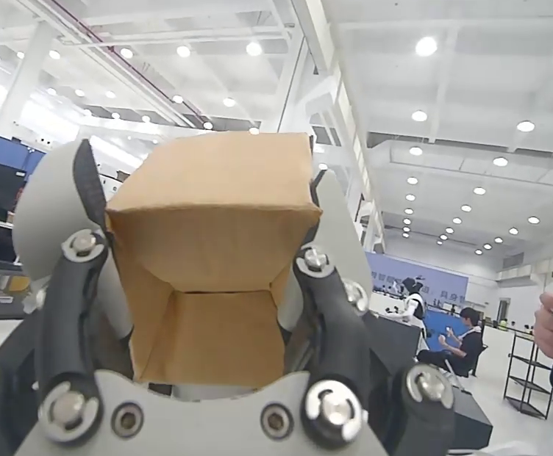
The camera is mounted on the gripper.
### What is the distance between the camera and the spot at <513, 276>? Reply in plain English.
Close to 7.80 m.

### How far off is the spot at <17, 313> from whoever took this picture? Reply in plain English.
I'd estimate 2.58 m.

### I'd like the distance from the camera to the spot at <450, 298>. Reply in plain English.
Estimated at 7.06 m.

